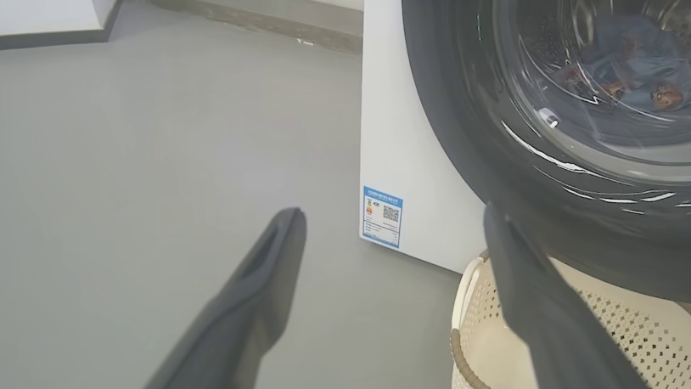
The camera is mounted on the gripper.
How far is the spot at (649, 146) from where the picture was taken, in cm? 41.2 centimetres
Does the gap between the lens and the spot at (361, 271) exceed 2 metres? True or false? false
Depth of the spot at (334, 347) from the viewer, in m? 0.592 metres
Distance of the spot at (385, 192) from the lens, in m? 0.630 metres
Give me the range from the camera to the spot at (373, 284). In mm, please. 676 millimetres
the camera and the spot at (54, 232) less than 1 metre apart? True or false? true
